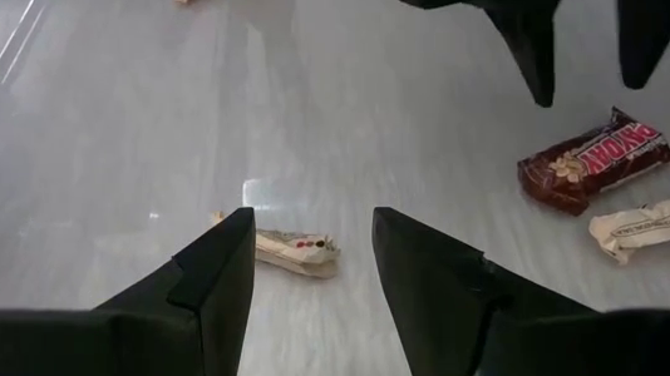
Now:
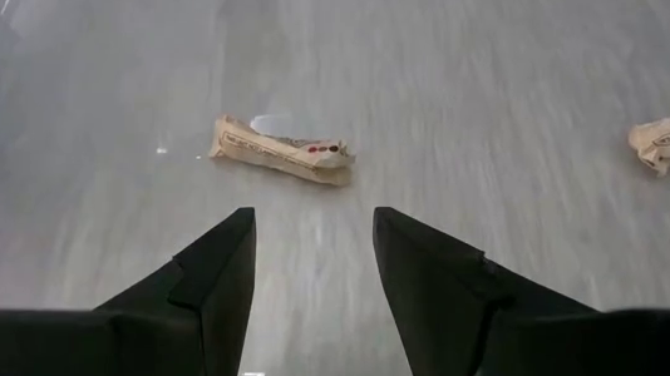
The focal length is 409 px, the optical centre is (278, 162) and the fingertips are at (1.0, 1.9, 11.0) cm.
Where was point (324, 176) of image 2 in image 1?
[311, 270]
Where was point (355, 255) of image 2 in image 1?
[343, 344]
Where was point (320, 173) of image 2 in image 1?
[308, 268]
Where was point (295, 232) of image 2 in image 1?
[285, 325]
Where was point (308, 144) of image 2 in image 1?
[296, 239]
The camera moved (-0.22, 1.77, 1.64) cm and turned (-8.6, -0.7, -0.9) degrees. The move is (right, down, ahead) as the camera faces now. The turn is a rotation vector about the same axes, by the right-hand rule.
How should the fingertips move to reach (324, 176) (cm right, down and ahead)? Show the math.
Match in image 1: (311, 270)
Lens distortion: small
Corrected for the turn = (311, 270) rotated by (8.6, 0.7, 0.9) degrees = (314, 207)
Shift in y = 207 - 176 = 31 px
Pixels from centre = 207 - 162 = 45 px
Depth = (focal length · move down - pixels from centre · move ahead) / shift = (409 · 1.77 - 45 · 1.64) / 31 = (723.93 - 73.8) / 31 = 650.13 / 31 = 21.0 cm
Right of the camera = (x - centre x) · depth / focal length = (324 - 278) · 21.0 / 409 = 2.4 cm
Down from the camera = (y - centre y) · depth / focal length = (176 - 162) · 21.0 / 409 = 0.7 cm
Offset = (right, down, depth) - fingertips = (2.4, 0.7, 21.0) - (1.0, 1.9, 11.0) = (1.4, -1.2, 10.0) cm
Between the fingers? no
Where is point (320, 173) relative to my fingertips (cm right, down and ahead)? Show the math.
Match in image 1: (308, 268)
Lens distortion: small
Corrected for the turn = (308, 268) rotated by (8.6, 0.7, 0.9) degrees = (311, 205)
Shift in y = 205 - 173 = 32 px
Pixels from centre = 205 - 162 = 43 px
Depth = (focal length · move down - pixels from centre · move ahead) / shift = (409 · 1.77 - 43 · 1.64) / 32 = (723.93 - 70.52) / 32 = 653.41 / 32 = 20.4 cm
Right of the camera = (x - centre x) · depth / focal length = (320 - 278) · 20.4 / 409 = 2.1 cm
Down from the camera = (y - centre y) · depth / focal length = (173 - 162) · 20.4 / 409 = 0.5 cm
Offset = (right, down, depth) - fingertips = (2.1, 0.5, 20.4) - (1.0, 1.9, 11.0) = (1.1, -1.4, 9.4) cm
Between the fingers? no
